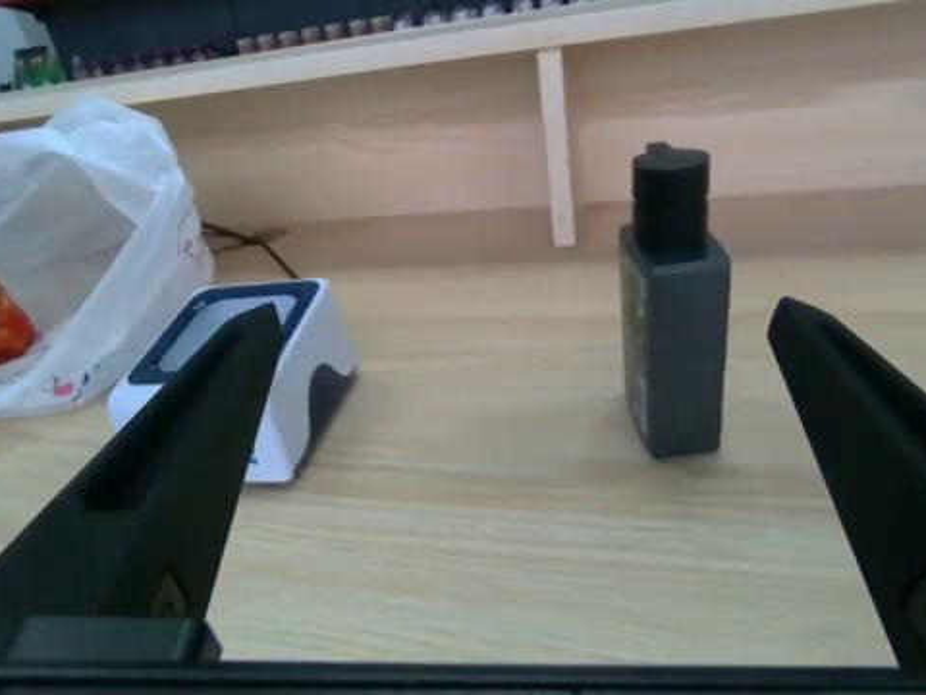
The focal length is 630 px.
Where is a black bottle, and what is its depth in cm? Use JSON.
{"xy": [672, 257], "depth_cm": 25.3}
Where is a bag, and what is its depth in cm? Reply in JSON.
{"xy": [72, 186], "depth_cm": 55.4}
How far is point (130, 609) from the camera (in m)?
0.070
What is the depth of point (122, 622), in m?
0.061
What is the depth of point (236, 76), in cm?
51.2
